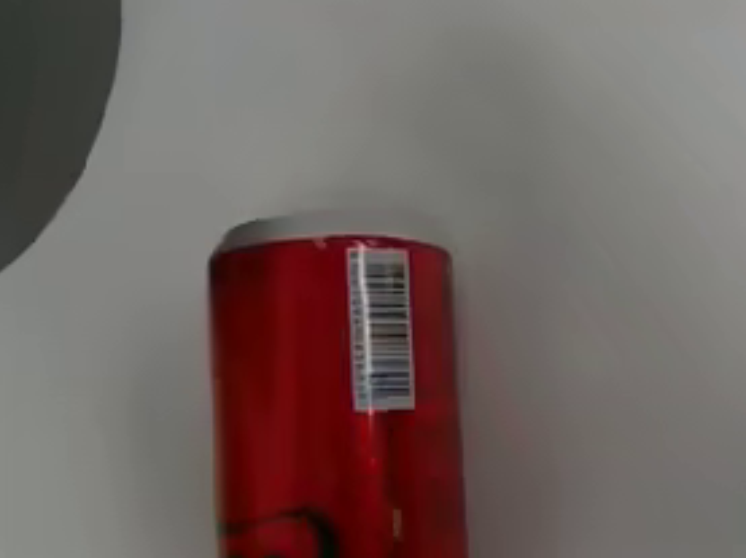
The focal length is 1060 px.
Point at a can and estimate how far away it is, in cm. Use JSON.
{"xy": [343, 489], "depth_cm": 20.1}
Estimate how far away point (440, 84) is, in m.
0.255
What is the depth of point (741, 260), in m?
0.234
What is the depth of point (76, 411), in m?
0.275
